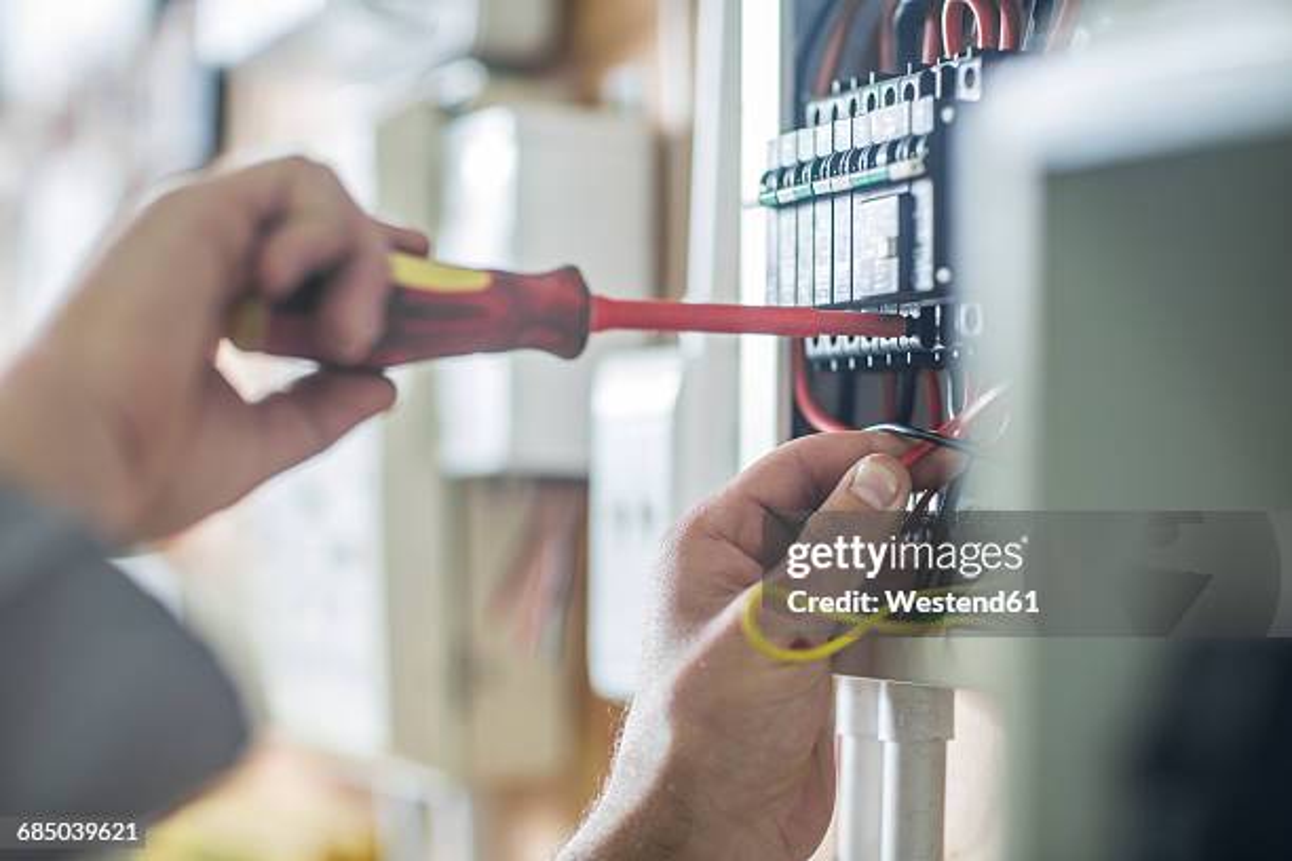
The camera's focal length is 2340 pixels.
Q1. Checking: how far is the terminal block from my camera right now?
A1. 26.9 inches.

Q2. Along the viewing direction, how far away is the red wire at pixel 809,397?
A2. 28.5 inches.

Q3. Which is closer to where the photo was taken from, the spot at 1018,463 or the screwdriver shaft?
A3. The spot at 1018,463.

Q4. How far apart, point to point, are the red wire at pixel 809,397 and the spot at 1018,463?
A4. 4.1 inches.

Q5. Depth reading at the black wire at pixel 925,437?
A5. 26.5 inches.

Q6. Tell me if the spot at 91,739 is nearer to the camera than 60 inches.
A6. Yes.

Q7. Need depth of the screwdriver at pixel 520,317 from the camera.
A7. 29.2 inches.

